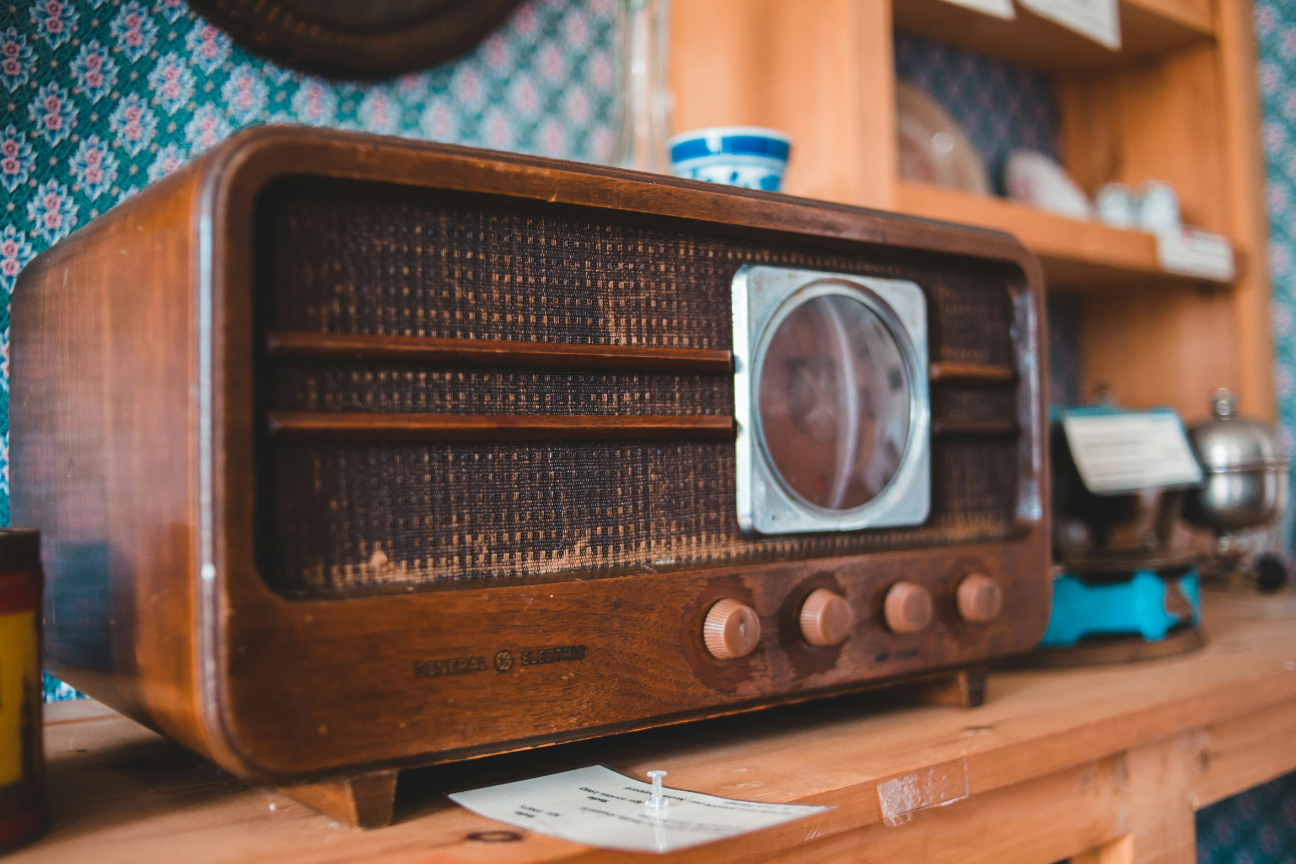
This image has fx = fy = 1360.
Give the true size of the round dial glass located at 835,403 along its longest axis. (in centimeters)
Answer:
11.1 cm
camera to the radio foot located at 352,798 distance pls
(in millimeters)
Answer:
544 mm
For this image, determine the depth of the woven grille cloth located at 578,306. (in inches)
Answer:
24.2 in
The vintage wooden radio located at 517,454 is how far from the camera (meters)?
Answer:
0.593 m
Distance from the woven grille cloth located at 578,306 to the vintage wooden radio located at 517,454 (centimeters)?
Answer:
7.5 cm
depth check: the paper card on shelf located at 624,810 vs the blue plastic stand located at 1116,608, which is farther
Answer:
the blue plastic stand
